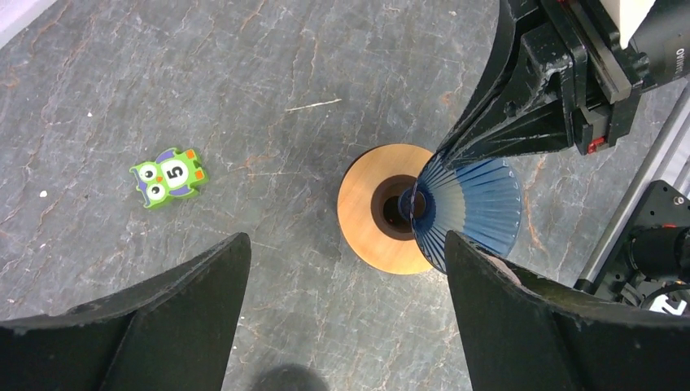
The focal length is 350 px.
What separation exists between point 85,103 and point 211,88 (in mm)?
138

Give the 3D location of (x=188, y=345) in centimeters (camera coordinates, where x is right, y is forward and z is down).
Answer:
(-4.2, 9.1, 3.9)

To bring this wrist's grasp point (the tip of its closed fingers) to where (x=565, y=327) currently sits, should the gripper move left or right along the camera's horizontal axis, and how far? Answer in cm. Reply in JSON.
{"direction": "right", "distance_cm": 4.2}

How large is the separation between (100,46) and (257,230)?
28.4cm

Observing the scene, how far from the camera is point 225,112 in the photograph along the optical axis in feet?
1.352

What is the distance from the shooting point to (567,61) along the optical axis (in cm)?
13.8

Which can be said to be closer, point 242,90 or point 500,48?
point 500,48

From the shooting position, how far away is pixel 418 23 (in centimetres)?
46.2

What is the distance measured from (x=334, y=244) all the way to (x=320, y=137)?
0.128m

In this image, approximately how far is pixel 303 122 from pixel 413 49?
175 mm

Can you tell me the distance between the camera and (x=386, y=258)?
31.2cm

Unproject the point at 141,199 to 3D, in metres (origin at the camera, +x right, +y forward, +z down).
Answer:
(-0.231, 0.385, 0.003)

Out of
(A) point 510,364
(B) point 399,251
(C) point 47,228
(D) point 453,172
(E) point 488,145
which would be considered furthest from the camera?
(C) point 47,228

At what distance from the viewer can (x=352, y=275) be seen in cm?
40.0

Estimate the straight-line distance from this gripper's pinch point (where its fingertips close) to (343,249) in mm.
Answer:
258

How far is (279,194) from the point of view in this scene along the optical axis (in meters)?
0.405

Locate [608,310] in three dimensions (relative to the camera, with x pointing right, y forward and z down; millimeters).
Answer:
(52, 70, 23)

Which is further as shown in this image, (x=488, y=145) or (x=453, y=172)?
(x=453, y=172)

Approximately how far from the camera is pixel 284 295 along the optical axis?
0.388 m

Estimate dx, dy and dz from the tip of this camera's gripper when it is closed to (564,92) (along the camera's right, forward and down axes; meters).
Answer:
(0.098, 0.007, -0.065)

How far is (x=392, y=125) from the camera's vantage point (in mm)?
435

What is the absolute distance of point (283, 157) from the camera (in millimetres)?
412

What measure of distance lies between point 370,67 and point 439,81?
9.1 centimetres

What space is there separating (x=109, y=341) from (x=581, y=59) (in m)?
0.172

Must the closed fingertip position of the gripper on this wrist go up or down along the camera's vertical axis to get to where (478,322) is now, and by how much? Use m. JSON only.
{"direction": "down", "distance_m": 0.021}

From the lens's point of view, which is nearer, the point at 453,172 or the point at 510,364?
the point at 510,364

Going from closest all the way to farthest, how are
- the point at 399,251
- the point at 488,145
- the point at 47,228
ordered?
the point at 488,145, the point at 399,251, the point at 47,228
